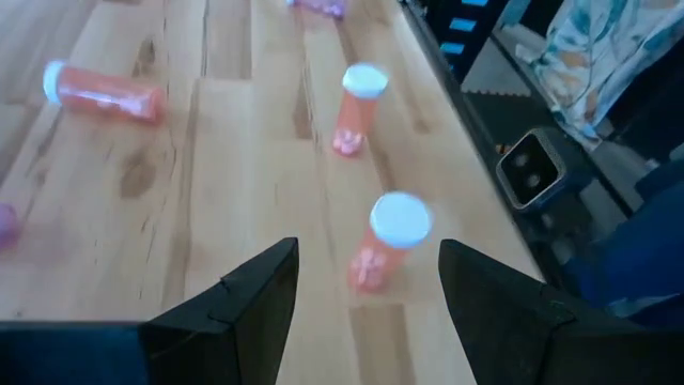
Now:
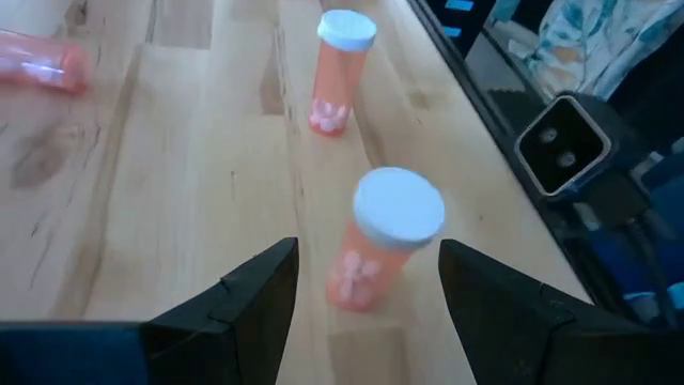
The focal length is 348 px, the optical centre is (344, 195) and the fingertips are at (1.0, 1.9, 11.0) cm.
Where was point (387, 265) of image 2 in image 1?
[392, 257]
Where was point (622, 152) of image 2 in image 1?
[572, 177]
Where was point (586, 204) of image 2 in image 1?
[547, 216]
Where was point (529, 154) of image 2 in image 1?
[508, 173]
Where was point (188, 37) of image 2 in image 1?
[233, 71]
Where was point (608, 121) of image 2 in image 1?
[565, 152]
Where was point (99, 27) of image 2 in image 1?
[165, 64]
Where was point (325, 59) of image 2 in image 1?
[347, 102]
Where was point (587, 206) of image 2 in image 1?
[548, 217]
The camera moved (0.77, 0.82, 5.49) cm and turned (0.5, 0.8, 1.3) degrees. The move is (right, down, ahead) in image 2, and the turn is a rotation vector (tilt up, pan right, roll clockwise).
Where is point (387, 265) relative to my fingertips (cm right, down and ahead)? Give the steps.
Match in image 1: (392, 257)
Lens distortion: small
Corrected for the turn = (392, 257) rotated by (-0.5, -0.8, -1.3) degrees = (389, 259)
Parallax in y = 259 - 265 = -6 px, too small to triangulate
Estimated depth ≈ 11.1 cm
Right of the camera = (x - centre x) · depth / focal length = (387 - 344) · 11.1 / 348 = 1.4 cm
Down from the camera = (y - centre y) · depth / focal length = (265 - 195) · 11.1 / 348 = 2.2 cm
From the fingertips = (right, down, depth) - fingertips = (1.4, 2.2, 11.1) - (1.0, 1.9, 11.0) = (0.4, 0.3, 0.1) cm
Would the fingertips close on that exact spot? yes
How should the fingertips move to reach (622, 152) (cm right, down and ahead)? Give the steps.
Match in image 1: (572, 177)
Lens distortion: small
Corrected for the turn = (572, 177) rotated by (-0.5, -0.8, -1.3) degrees = (565, 175)
Parallax in x = 565 - 622 = -57 px
Pixels from centre = 565 - 344 = 221 px
Depth = (focal length · move right - pixels from centre · move ahead) / parallax = (348 · 0.77 - 221 · 5.49) / (-57) = (267.96 - 1213.29) / (-57) = -945.33 / (-57) = 16.6 cm
Right of the camera ≈ 13.5 cm
Down from the camera ≈ -2.1 cm
From the fingertips = (right, down, depth) - fingertips = (13.5, -2.1, 16.6) - (1.0, 1.9, 11.0) = (12.5, -4.0, 5.6) cm
Would the fingertips close on that exact spot? no
